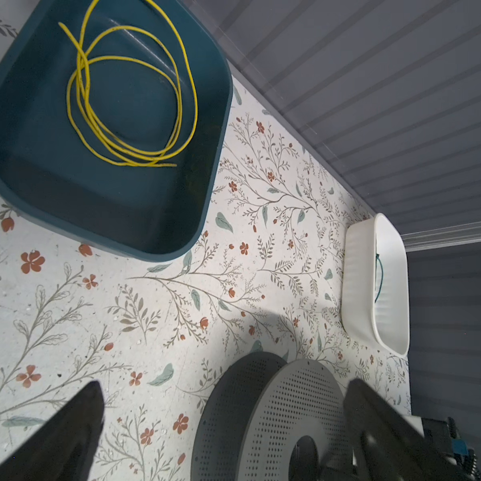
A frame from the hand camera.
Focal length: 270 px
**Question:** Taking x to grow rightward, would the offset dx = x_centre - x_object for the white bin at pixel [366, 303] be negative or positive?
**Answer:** Negative.

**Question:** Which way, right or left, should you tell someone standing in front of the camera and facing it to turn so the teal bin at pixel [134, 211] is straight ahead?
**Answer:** Right.

